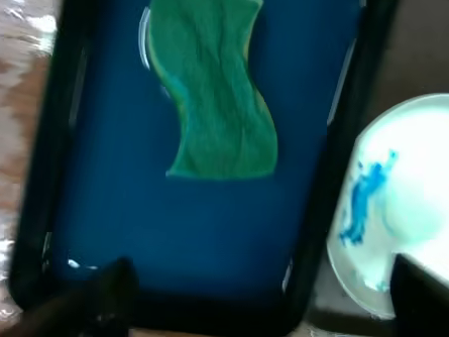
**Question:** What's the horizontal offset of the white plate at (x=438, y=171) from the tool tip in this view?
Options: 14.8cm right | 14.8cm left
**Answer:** 14.8cm right

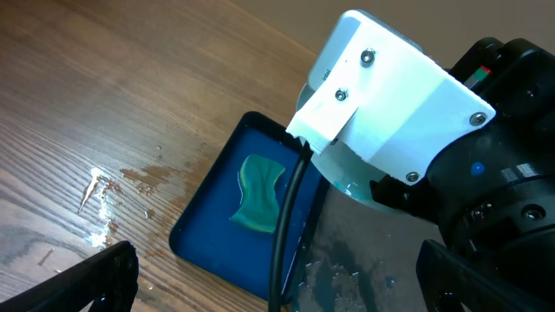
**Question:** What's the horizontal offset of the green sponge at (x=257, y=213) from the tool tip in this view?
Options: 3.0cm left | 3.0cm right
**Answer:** 3.0cm left

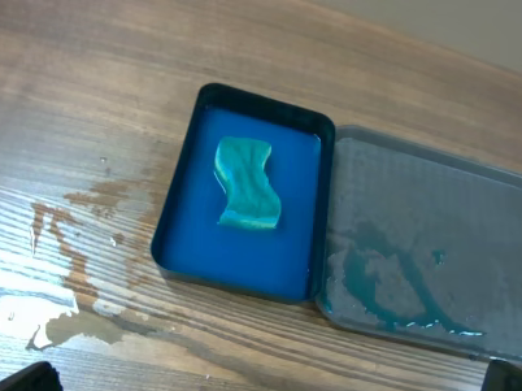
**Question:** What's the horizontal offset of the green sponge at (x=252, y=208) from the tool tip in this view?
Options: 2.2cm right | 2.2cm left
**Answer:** 2.2cm left

